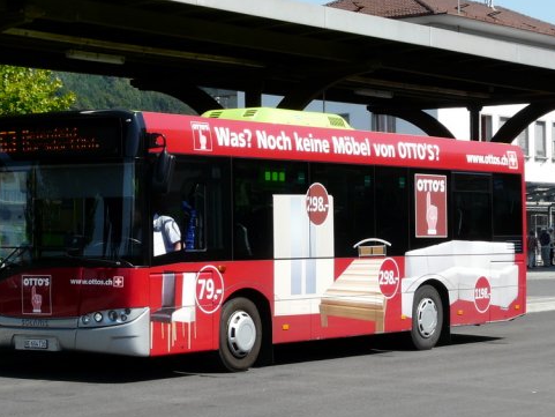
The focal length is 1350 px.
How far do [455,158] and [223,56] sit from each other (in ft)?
16.1

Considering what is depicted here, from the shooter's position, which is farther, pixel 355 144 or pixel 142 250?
pixel 355 144

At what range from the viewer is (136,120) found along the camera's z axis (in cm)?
1437

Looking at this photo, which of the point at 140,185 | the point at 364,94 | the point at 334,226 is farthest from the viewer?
the point at 364,94

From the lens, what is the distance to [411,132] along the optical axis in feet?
211

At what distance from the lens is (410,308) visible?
60.9 ft

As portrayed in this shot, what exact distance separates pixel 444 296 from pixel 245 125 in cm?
498

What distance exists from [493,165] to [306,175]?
469cm

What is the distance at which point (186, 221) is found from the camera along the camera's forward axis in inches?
583

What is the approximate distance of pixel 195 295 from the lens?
14.9 m

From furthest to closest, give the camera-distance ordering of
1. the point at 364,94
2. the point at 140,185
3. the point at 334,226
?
the point at 364,94 > the point at 334,226 > the point at 140,185

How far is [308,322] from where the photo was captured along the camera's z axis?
16620 millimetres

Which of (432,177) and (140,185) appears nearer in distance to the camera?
(140,185)

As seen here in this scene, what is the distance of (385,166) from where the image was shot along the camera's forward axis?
1805 cm

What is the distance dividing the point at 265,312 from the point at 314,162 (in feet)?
6.73

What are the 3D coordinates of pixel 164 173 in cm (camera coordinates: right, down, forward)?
(-119, -36, 1413)

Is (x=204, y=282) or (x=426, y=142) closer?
(x=204, y=282)

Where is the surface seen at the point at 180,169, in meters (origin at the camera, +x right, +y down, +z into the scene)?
(-1.07, -0.43, 14.83)

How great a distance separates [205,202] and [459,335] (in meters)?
7.72

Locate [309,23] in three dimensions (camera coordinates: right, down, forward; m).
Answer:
(0.47, -2.68, 19.67)

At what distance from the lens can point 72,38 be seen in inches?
790

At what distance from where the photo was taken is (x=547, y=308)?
28.0 meters

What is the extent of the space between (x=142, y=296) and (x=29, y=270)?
145cm
